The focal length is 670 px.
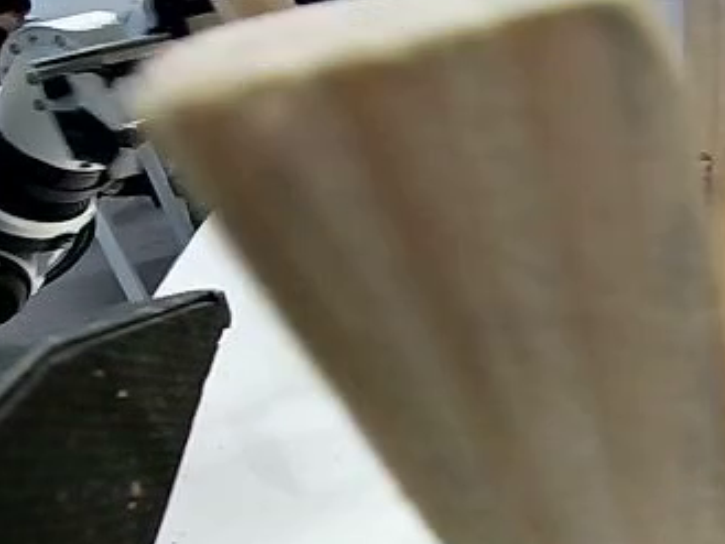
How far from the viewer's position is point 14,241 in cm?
45.5

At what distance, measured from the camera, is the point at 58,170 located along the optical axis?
1.393ft

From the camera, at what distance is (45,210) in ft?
1.462

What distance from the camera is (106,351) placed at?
0.082 m

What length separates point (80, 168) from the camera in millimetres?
424

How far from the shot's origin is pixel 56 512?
7.5 centimetres

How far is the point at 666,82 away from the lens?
0.064 m

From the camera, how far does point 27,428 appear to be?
2.87 inches
